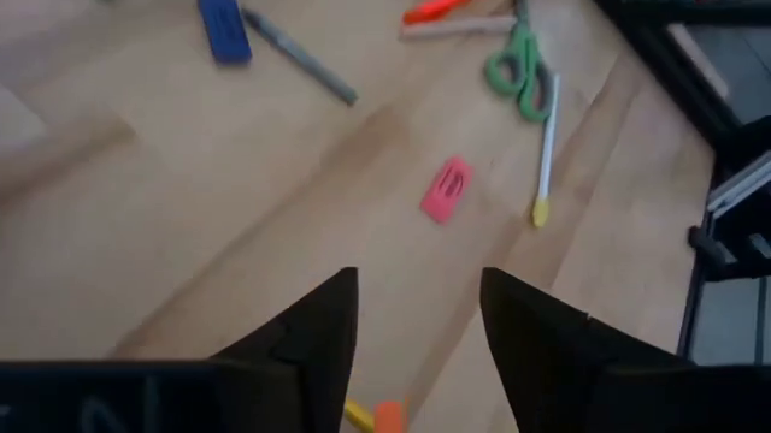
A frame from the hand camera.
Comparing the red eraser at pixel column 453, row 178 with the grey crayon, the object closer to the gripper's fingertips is the red eraser.
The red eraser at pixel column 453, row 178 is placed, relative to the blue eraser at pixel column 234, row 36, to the right in this shot.
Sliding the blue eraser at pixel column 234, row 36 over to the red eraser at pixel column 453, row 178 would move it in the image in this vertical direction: down.
